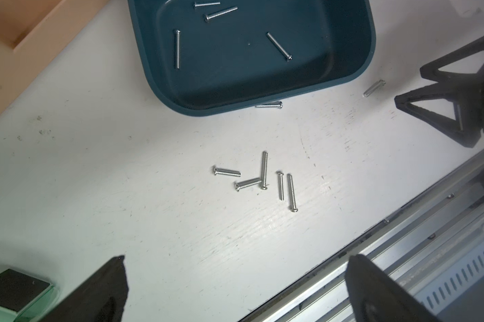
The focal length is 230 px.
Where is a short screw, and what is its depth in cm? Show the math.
Pixel: (374, 88)
Endpoints: (362, 96), (384, 80)
Apparent size = √((384 − 362)² + (96 − 80)²) = 27 px
Actual size ≈ 3.9 cm
Distance from the camera = focal length × actual size ÷ apparent size = 230 × 3.9 ÷ 27 = 33.2 cm
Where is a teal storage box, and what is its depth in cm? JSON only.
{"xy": [366, 28], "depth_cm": 26.1}
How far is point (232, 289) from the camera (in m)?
0.276
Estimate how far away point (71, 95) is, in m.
0.258
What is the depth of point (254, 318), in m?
0.279
